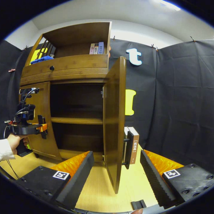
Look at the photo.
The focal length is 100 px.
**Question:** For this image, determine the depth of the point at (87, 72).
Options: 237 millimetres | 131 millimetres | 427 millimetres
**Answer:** 427 millimetres

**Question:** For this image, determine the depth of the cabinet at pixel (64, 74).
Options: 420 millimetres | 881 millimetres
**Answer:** 420 millimetres

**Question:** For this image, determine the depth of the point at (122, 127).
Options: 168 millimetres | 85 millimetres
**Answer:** 168 millimetres

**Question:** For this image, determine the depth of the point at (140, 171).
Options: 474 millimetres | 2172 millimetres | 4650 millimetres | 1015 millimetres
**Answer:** 474 millimetres

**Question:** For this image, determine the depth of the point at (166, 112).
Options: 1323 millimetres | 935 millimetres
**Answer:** 935 millimetres

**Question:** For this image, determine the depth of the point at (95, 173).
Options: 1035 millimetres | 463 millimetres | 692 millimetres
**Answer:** 463 millimetres

